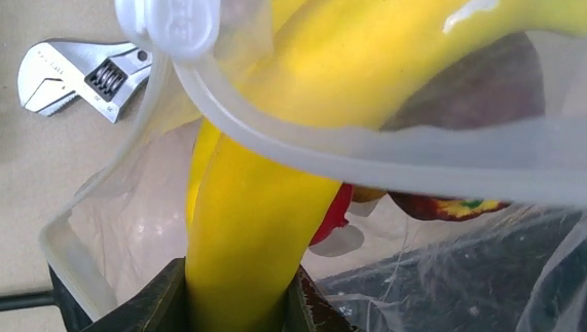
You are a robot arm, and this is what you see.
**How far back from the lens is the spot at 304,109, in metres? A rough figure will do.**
0.10 metres

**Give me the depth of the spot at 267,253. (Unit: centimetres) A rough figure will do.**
11 centimetres

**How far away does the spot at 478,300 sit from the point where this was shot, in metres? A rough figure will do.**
0.39 metres

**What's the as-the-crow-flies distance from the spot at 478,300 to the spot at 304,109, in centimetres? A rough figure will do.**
36 centimetres

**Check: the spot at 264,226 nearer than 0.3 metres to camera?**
yes

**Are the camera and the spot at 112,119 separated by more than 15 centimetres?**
yes

